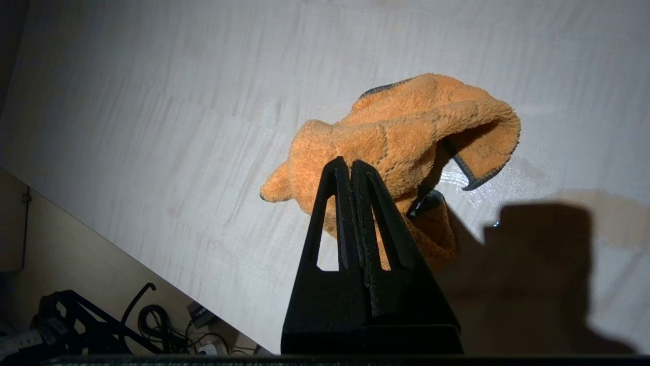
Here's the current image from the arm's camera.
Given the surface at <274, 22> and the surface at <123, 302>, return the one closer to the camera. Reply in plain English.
The surface at <274, 22> is closer.
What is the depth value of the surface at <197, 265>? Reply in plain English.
About 352 millimeters from the camera.
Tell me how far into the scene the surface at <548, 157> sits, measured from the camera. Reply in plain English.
It's roughly 228 millimeters from the lens.
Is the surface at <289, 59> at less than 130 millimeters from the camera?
no
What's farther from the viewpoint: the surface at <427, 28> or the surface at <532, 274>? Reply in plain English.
I'd go with the surface at <427, 28>.
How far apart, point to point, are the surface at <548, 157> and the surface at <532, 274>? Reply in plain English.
Close to 83 millimeters.
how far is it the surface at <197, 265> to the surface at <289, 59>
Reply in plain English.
It's about 236 millimeters.
